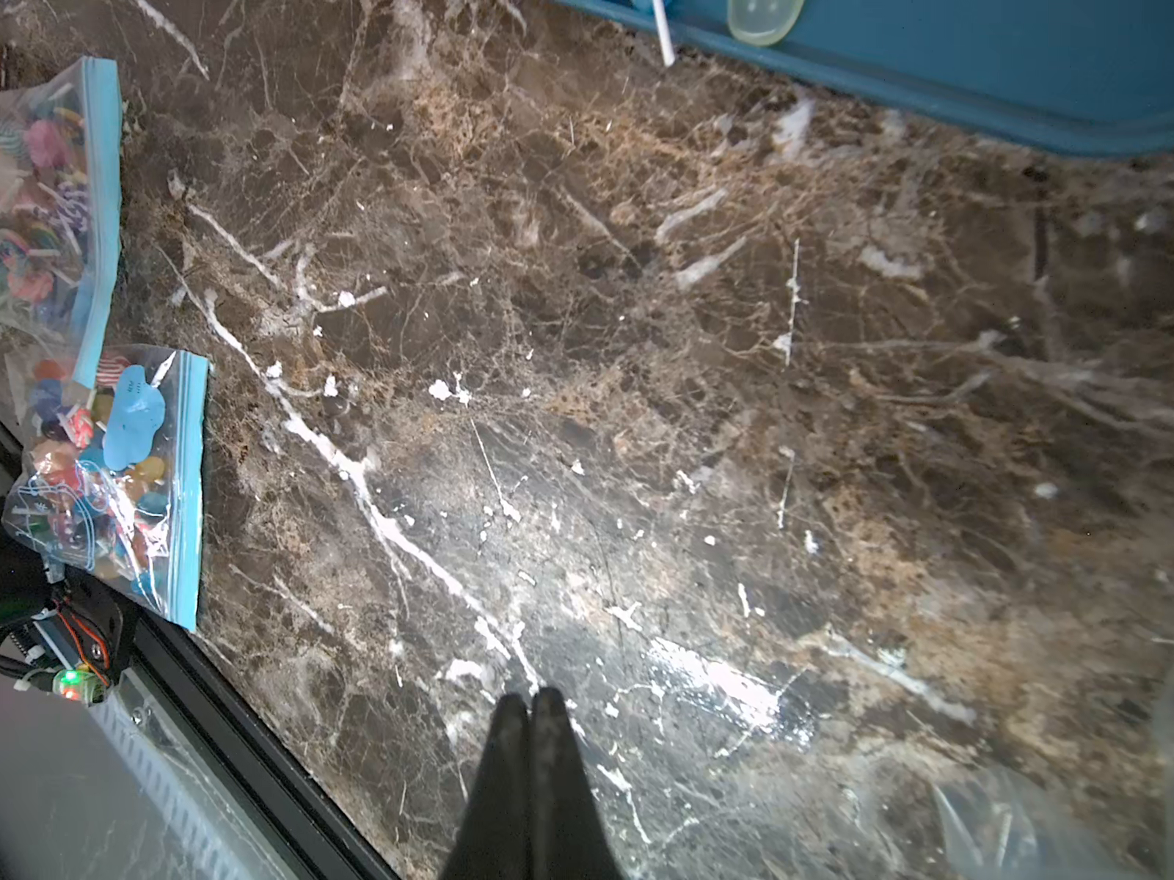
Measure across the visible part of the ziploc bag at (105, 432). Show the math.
Physical size ≈ 13.5 cm
Endpoints: (99, 577), (109, 347)
Size in pixels = sqrt((109 - 99)^2 + (577 - 347)^2) = 230 px
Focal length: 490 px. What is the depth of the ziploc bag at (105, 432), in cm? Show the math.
Distance from the camera = focal length * physical size / size in pixels = 490 * 13.5 / 230 = 28.8 cm
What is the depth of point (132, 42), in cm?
27.7
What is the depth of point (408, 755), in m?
0.238
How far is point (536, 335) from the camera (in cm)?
18.7
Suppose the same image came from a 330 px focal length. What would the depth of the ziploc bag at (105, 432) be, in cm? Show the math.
Distance from the camera = focal length * physical size / size in pixels = 330 * 13.5 / 230 = 19.4 cm
